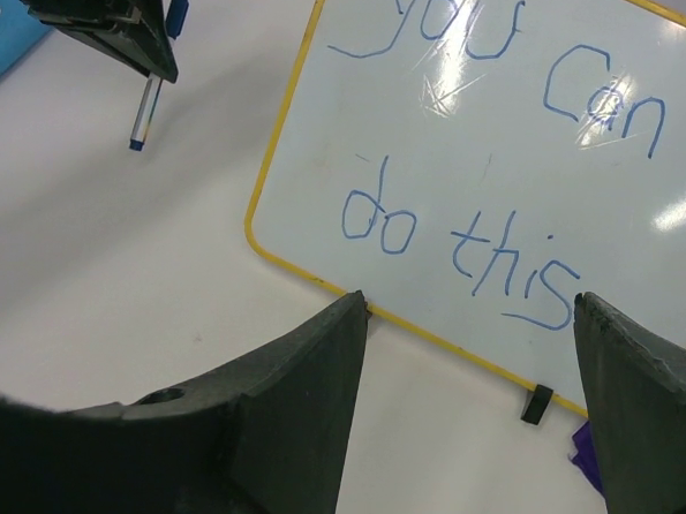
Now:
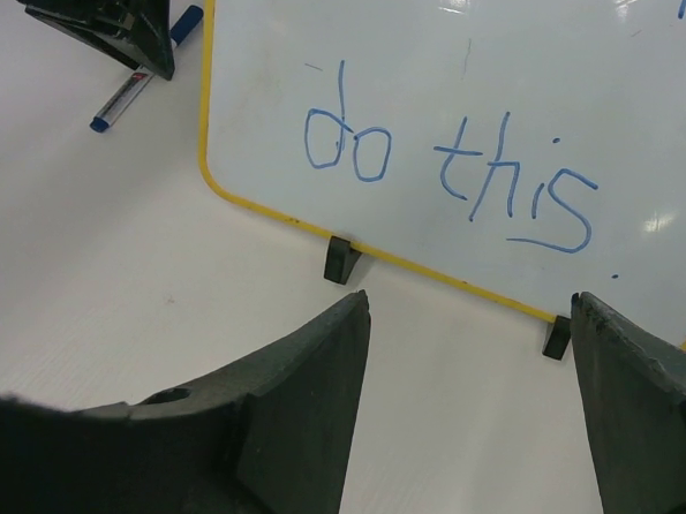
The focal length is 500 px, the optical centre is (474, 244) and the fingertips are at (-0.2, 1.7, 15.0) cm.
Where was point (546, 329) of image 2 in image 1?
[526, 397]
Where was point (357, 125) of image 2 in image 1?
[390, 207]
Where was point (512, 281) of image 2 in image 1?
[502, 351]
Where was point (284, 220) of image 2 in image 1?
[309, 279]
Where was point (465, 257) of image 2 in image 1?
[463, 326]
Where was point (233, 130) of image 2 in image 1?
[282, 199]
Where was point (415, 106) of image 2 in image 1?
[440, 198]
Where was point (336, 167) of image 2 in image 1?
[365, 239]
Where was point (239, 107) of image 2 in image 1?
[291, 181]
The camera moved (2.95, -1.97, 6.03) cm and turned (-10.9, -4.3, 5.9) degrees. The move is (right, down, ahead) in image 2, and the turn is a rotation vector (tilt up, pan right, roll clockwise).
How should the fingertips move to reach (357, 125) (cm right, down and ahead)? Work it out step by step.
Same point in image 1: (390, 207)
Lens distortion: small
Without the rotation = (390, 207) rotated by (10.9, 4.3, -5.9) degrees = (418, 117)
Parallax in x = 418 - 357 = 61 px
Pixels from centre = 418 - 474 = -56 px
Depth = (focal length * move right - pixels from centre * move ahead) / parallax = (500 * 2.95 - (-56) * 6.03) / 61 = (1475 - (-337.68)) / 61 = 1812.68 / 61 = 29.7 cm
Right of the camera = (x - centre x) * depth / focal length = (357 - 474) * 29.7 / 500 = -6.9 cm
Down from the camera = (y - centre y) * depth / focal length = (125 - 244) * 29.7 / 500 = -7.1 cm
From the fingertips = (right, down, depth) - fingertips = (-6.9, -7.1, 29.7) - (-0.2, 1.7, 15.0) = (-6.7, -8.8, 14.7) cm
Between the fingers? no
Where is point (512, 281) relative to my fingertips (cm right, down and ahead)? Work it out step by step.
Same point in image 1: (502, 351)
Lens distortion: small
Without the rotation = (502, 351) rotated by (10.9, 4.3, -5.9) degrees = (545, 250)
Parallax in x = 545 - 512 = 33 px
Pixels from centre = 545 - 474 = 71 px
Depth = (focal length * move right - pixels from centre * move ahead) / parallax = (500 * 2.95 - 71 * 6.03) / 33 = (1475 - 428.13) / 33 = 1046.87 / 33 = 31.7 cm
Right of the camera = (x - centre x) * depth / focal length = (512 - 474) * 31.7 / 500 = 2.4 cm
Down from the camera = (y - centre y) * depth / focal length = (281 - 244) * 31.7 / 500 = 2.3 cm
From the fingertips = (right, down, depth) - fingertips = (2.4, 2.3, 31.7) - (-0.2, 1.7, 15.0) = (2.6, 0.6, 16.7) cm
Between the fingers? no
